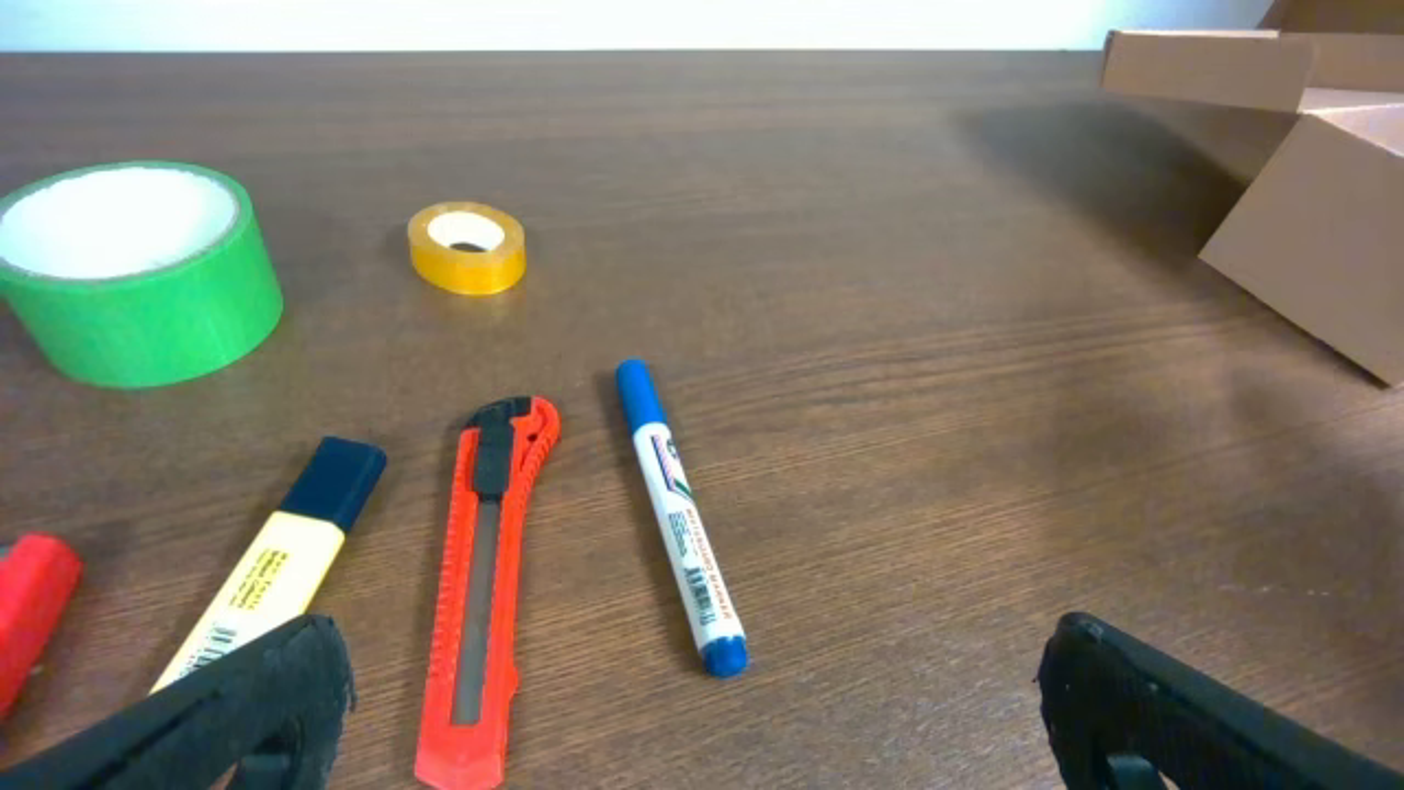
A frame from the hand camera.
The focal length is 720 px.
Operator: I'd like to know the width of the yellow tape roll at x=466, y=238.
Robot: 5.3 cm
Operator: Guess how far the green tape roll at x=139, y=284 is from the lens.
Robot: 25.1 cm
Operator: Give the depth of the yellow tape roll at x=466, y=238 relative to the camera.
Robot: 36.4 cm
Operator: The blue marker is how far from the camera?
Robot: 22.7 cm
